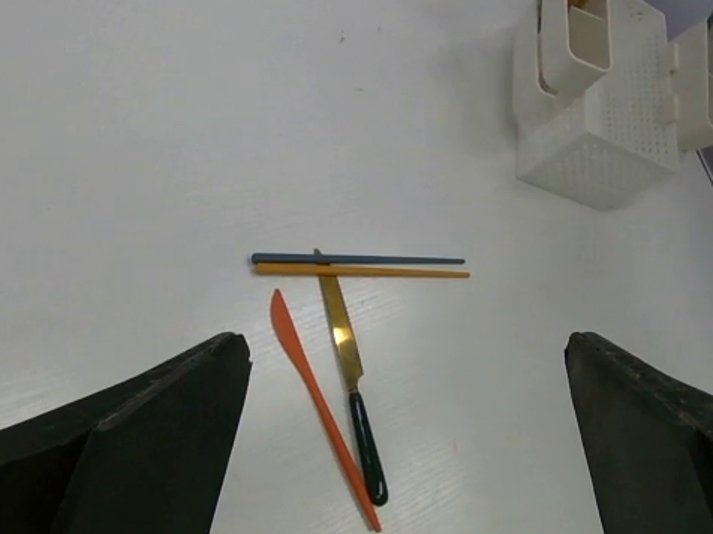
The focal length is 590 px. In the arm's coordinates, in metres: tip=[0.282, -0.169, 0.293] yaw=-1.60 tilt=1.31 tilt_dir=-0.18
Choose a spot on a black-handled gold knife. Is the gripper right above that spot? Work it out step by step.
Black-handled gold knife: pixel (343, 338)
Where the gripper would land: (214, 443)
Gap right in the picture ≈ 0.084 m
Gap up in the picture ≈ 0.080 m
Picture right, in the arm's axes = (cos(yaw), sin(yaw)) = (cos(-1.60), sin(-1.60)) = (-0.029, -1.000)
Picture up, in the arm's axes = (-sin(yaw), cos(yaw)) = (1.000, -0.029)
Move = gap right × picture right + gap up × picture up = 0.084 × (-0.029, -1.000) + 0.080 × (1.000, -0.029) = (0.078, -0.086) m
Goal = tip + move = (0.282, -0.169) + (0.078, -0.086) = (0.360, -0.255) m
Length of the move = √(0.078² + (-0.086)²) = 0.116 m
Lined up (within 0.02 m)? 0.116 ≥ 0.02, so no
